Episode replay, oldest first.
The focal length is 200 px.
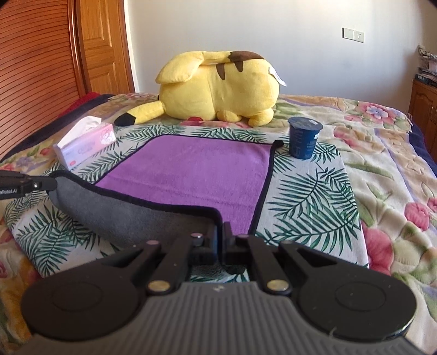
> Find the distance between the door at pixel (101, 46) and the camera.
118 cm
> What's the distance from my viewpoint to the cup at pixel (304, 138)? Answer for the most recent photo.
33 cm
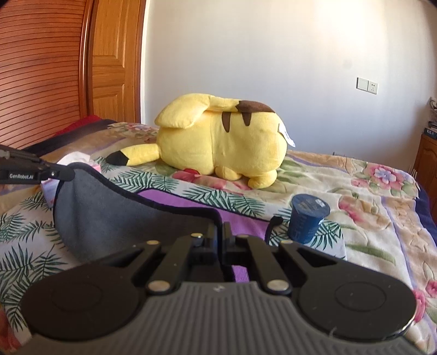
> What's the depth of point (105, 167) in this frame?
50 cm
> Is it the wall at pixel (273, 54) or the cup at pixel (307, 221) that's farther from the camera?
the wall
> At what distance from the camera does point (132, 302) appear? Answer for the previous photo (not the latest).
5 cm
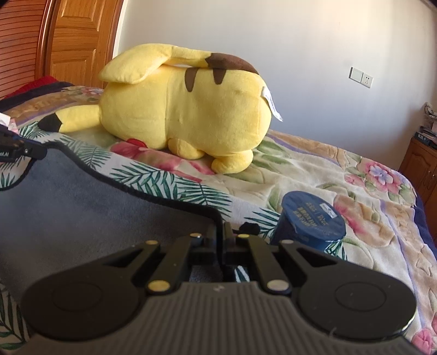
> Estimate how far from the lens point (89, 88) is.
66 cm
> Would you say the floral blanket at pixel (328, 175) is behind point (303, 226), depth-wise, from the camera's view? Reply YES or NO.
YES
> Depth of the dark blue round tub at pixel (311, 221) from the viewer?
16 cm
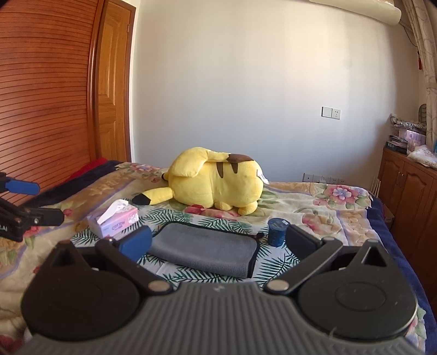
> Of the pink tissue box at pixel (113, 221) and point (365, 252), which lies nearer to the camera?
point (365, 252)
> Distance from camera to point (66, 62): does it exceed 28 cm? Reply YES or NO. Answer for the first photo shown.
YES
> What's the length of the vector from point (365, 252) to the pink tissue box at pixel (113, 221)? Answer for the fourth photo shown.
60 cm
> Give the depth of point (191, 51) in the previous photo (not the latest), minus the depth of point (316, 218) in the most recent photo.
-38 cm
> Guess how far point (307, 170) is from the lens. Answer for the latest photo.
164 cm
